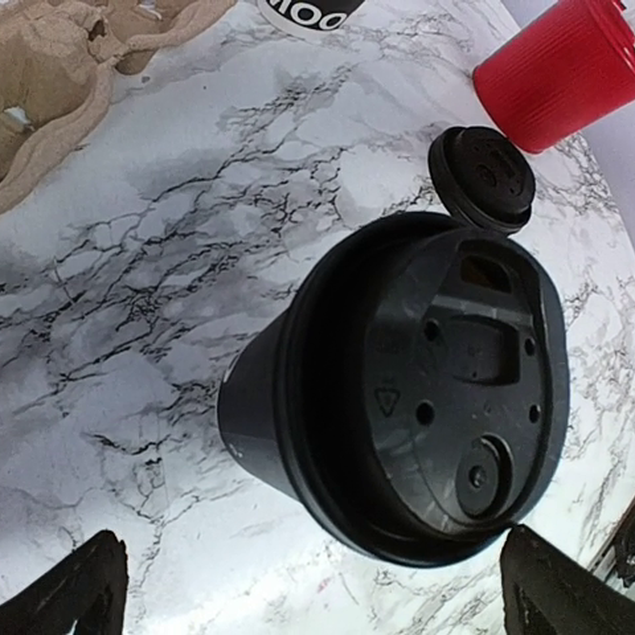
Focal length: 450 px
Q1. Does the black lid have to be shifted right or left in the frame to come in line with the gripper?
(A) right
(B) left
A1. (B) left

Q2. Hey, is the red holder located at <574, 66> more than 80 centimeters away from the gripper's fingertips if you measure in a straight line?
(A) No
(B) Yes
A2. (A) No

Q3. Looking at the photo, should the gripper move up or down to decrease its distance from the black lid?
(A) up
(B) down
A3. (A) up

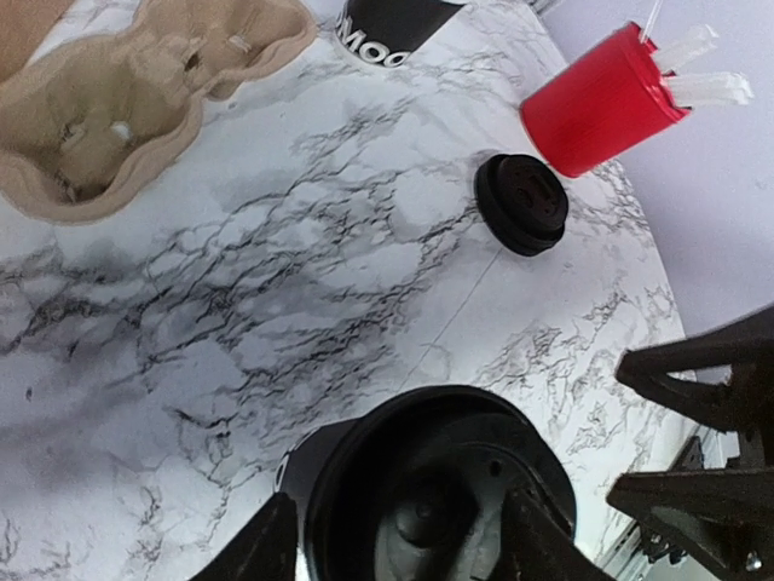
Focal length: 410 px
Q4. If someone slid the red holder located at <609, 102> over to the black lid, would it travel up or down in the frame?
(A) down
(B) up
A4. (A) down

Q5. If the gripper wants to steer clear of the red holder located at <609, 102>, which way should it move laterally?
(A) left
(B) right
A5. (A) left

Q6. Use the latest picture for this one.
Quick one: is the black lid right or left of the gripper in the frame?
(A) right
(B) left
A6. (A) right

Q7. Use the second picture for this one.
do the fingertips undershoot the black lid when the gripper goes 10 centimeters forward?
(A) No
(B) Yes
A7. (B) Yes

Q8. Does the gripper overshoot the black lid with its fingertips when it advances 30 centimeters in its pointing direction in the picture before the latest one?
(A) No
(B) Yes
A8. (B) Yes

